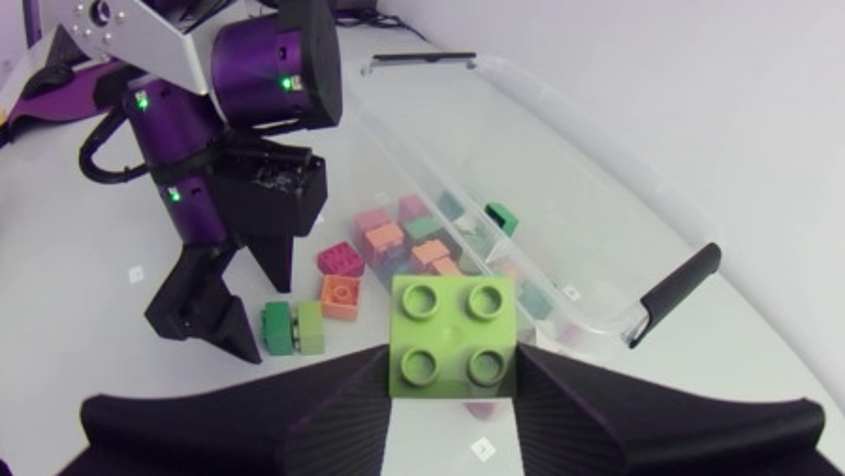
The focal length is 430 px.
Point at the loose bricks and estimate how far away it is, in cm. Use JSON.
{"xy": [292, 324], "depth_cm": 32.4}
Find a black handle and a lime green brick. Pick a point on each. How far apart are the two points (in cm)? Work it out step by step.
Black handle: at (680, 283), depth: about 21.2 cm
Lime green brick: at (452, 339), depth: about 10.3 cm
Gap in the image plane: about 12.3 cm
Depth gap = 21.2 - 10.3 = 10.9 cm
Straight-line distance = sqrt(gap in the image plane^2 + depth gap^2) = sqrt(12.3^2 + 10.9^2) = 16.4 cm
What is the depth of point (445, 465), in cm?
28.5
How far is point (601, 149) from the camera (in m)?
0.339
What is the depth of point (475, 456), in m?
0.296
